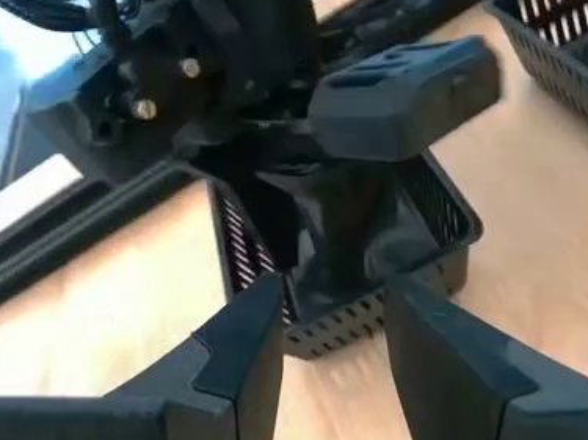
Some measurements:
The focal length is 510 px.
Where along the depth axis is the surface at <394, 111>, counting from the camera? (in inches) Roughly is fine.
Looking through the camera, the surface at <394, 111> is about 5 in away.

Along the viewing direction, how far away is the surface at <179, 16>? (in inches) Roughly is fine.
The range from the camera to the surface at <179, 16> is 6 in.

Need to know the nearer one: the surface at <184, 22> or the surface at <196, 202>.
Comparing the surface at <184, 22> and the surface at <196, 202>, the smaller distance from the camera belongs to the surface at <184, 22>.

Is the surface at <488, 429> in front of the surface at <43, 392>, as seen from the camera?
yes

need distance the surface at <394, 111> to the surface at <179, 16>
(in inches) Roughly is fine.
From the surface at <394, 111> to the surface at <179, 16> it is 3 in.

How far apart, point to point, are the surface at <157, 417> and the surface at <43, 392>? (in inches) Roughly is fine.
Going straight from the surface at <157, 417> to the surface at <43, 392> covers 14 in.

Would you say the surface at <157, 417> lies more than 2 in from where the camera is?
no

